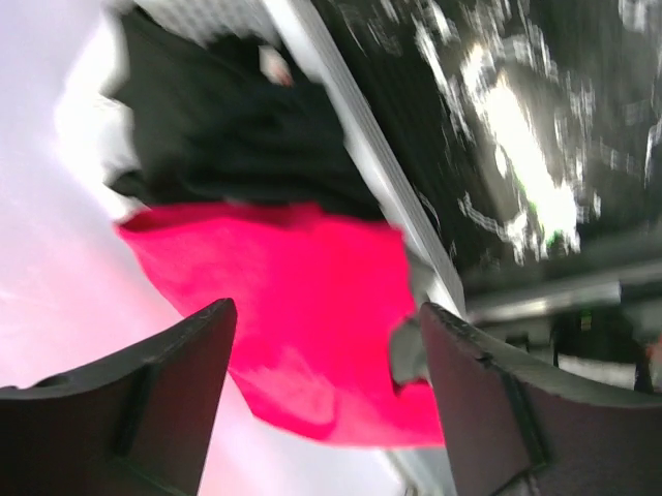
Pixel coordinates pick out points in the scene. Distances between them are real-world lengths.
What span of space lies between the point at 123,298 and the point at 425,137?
0.295 metres

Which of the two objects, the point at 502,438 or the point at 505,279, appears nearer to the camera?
the point at 502,438

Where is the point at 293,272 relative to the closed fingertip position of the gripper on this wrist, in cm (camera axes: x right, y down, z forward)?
(-2.3, -0.7, 10.3)

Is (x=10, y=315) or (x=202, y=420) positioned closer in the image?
(x=202, y=420)

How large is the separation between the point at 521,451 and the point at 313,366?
0.199 metres

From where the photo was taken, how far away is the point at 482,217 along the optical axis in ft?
1.065

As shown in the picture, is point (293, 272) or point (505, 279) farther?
point (505, 279)

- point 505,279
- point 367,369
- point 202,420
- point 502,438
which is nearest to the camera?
point 502,438

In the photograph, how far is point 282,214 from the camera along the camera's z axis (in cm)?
25.4

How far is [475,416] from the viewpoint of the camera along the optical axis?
9.2cm

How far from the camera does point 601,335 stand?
28.1cm

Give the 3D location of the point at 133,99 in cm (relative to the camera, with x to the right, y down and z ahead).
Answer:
(-13.3, -10.2, 26.7)

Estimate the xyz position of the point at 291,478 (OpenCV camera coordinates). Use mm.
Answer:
(-46, 252, 444)

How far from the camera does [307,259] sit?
0.241 m

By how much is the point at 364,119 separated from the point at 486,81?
0.355ft

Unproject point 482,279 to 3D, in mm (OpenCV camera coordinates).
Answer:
(132, 24, 354)

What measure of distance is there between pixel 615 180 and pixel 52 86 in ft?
1.521

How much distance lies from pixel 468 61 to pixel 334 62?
9.1cm

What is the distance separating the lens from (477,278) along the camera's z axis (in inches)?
14.02

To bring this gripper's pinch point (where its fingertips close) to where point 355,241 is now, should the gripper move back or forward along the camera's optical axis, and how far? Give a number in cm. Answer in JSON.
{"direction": "forward", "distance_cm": 7.2}

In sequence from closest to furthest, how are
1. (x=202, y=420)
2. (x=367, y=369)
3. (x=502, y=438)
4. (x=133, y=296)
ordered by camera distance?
(x=502, y=438) < (x=202, y=420) < (x=367, y=369) < (x=133, y=296)

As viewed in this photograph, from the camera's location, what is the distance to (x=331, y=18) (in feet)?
0.973

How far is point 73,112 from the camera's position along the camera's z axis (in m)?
0.325

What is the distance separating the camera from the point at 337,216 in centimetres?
23.3

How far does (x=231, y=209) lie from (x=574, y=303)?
0.271 metres

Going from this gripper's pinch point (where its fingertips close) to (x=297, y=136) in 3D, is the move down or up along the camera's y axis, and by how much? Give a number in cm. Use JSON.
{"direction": "up", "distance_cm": 7.6}

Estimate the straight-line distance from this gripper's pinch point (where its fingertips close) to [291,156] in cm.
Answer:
10.0
